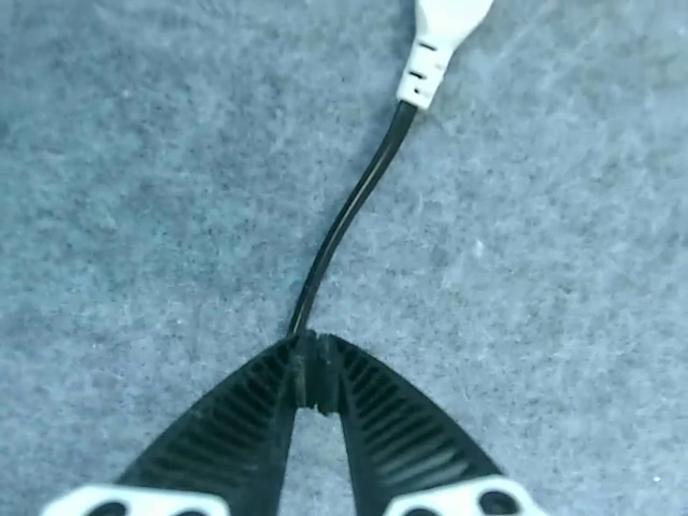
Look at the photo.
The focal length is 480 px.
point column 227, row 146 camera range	13 centimeters.
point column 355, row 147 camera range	13 centimeters.
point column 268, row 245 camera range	14 centimeters.
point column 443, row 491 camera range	8 centimeters.
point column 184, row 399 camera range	15 centimeters.
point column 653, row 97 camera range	13 centimeters.
